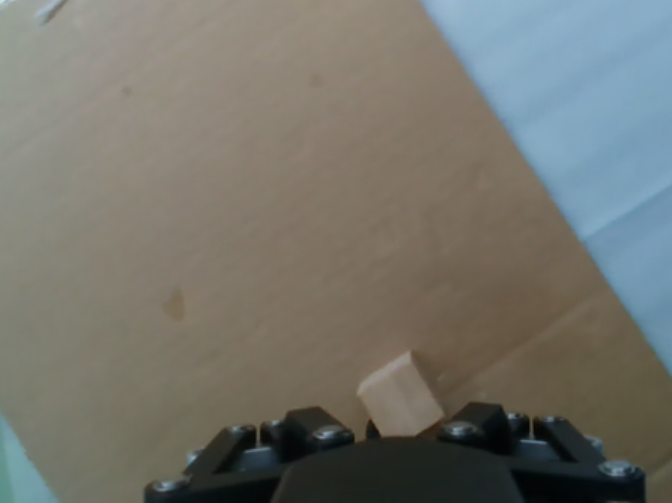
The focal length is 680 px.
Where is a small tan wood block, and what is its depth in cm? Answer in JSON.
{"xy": [394, 392], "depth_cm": 30.6}
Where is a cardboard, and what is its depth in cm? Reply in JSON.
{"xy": [254, 215], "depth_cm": 33.5}
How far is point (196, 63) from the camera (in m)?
0.34
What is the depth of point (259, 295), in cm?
33.4
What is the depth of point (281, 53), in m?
0.34
